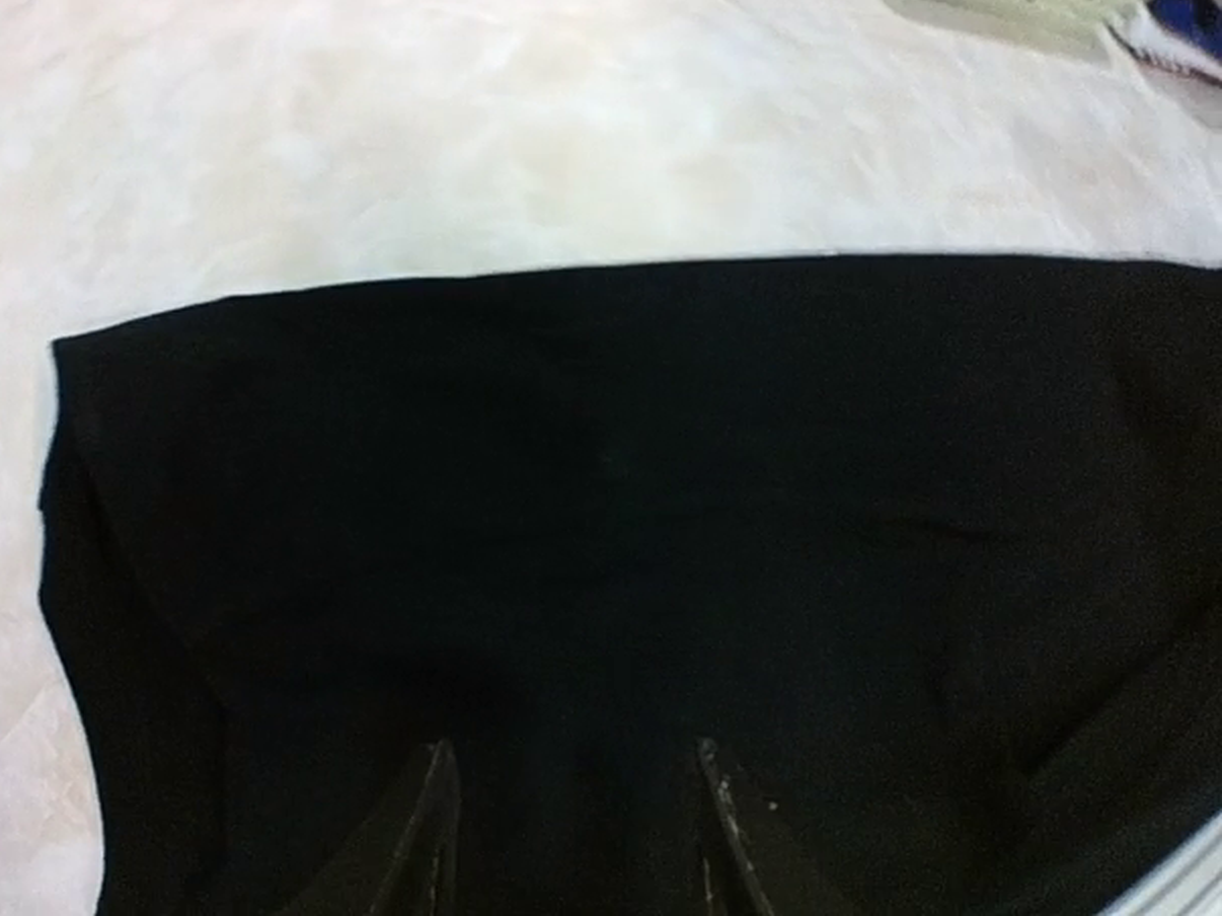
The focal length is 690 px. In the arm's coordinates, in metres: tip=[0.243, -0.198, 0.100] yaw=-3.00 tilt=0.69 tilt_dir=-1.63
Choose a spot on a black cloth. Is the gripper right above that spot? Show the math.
Black cloth: pixel (868, 521)
Going straight down, the gripper lands at: (517, 688)
Error right in the picture ≈ 0.114 m
Error up in the picture ≈ 0.046 m
Picture right, in the arm's axes = (cos(yaw), sin(yaw)) = (cos(-3.00), sin(-3.00)) = (-0.990, -0.141)
Picture up, in the arm's axes = (-sin(yaw), cos(yaw)) = (0.141, -0.990)
Move = error right · picture right + error up · picture up = 0.114 · (-0.990, -0.141) + 0.046 · (0.141, -0.990) = (-0.106, -0.062) m
Target = tip + move = (0.243, -0.198) + (-0.106, -0.062) = (0.137, -0.260) m
Length of the move = √((-0.106)² + (-0.062)²) = 0.123 m
Lined up (within 0.02 m)? 0.123 ≥ 0.02, so no
